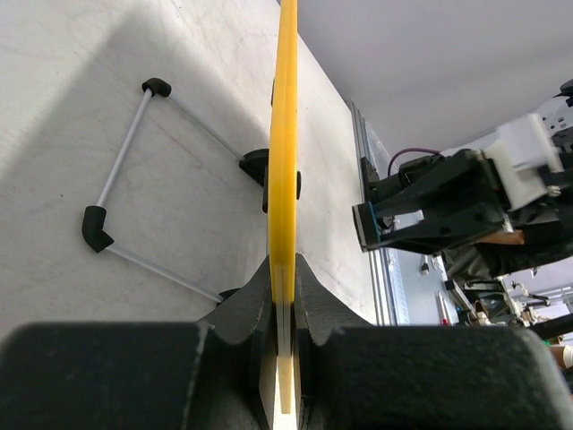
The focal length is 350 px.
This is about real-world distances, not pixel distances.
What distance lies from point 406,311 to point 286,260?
0.58m

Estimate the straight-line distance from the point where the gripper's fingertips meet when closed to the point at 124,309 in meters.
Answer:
0.11

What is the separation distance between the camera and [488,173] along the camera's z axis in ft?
1.00

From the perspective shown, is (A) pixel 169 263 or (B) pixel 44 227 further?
(A) pixel 169 263

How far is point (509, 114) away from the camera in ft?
2.85

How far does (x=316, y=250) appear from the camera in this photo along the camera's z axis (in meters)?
0.41

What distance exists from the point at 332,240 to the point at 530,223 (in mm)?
217

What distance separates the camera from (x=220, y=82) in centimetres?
37.0

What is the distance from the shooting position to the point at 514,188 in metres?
0.29

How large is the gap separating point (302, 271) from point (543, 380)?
0.296 ft

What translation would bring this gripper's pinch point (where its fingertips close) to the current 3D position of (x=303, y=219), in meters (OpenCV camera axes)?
(0.019, -0.018, 0.262)

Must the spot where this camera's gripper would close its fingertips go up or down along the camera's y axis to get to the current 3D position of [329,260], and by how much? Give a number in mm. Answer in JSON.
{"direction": "down", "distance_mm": 31}

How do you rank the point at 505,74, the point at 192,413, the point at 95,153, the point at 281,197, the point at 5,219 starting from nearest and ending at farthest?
the point at 192,413 → the point at 281,197 → the point at 5,219 → the point at 95,153 → the point at 505,74

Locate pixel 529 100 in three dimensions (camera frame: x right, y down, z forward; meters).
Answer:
(0.583, -0.290, 0.840)

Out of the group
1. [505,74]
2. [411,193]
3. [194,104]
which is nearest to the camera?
[194,104]

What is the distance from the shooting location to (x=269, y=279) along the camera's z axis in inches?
4.30

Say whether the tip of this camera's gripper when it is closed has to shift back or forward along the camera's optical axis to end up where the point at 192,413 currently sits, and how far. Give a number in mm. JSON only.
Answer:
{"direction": "back", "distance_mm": 116}

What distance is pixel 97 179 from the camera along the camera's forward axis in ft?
0.69

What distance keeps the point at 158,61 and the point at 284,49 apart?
0.23 metres

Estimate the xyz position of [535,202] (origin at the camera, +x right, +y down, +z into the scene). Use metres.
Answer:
(0.238, -0.017, 0.335)

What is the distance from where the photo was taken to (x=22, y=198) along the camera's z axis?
0.566 ft

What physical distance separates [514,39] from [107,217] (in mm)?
872

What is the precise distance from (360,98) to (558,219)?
24.11 inches

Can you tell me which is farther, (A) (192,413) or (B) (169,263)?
(B) (169,263)

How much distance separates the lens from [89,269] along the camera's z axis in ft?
0.62

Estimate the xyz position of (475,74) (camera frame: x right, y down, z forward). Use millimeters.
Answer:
(428, -334, 796)

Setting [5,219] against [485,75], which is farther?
[485,75]
